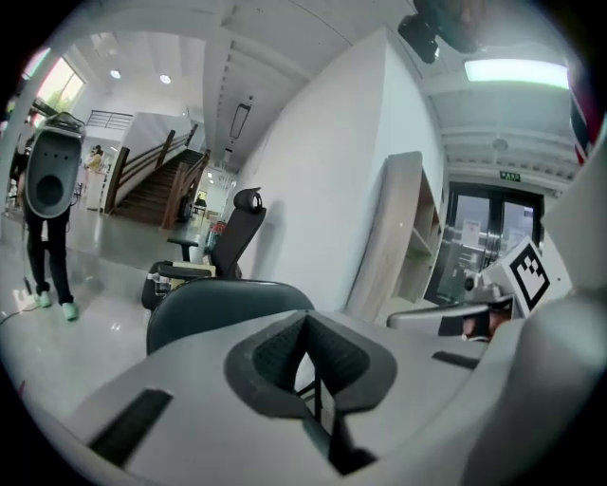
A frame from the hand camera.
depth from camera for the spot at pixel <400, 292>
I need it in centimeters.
around 82.5 cm
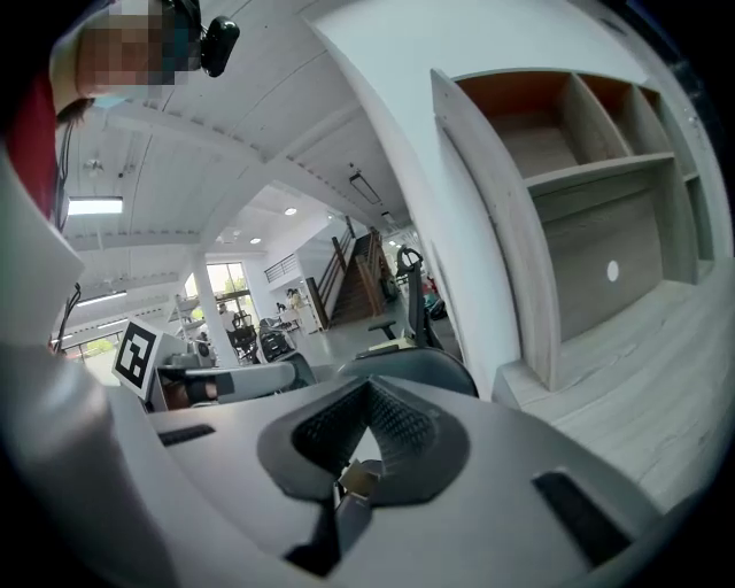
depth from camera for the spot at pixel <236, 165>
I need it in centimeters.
around 148.1 cm
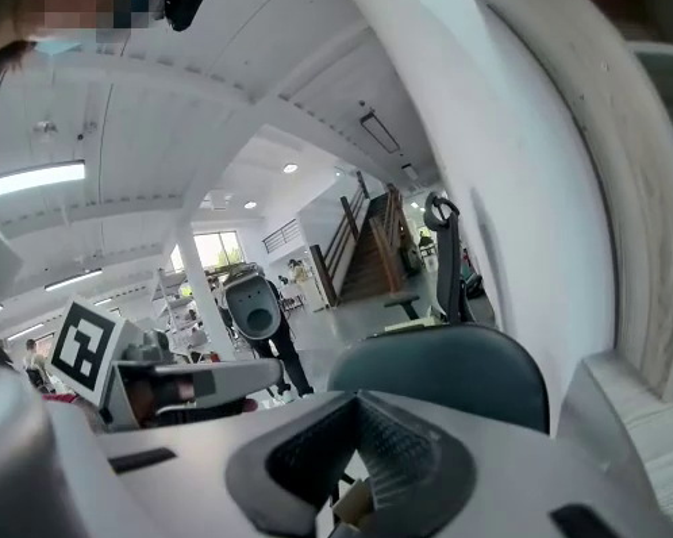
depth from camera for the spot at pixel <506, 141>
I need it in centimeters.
around 23.2 cm
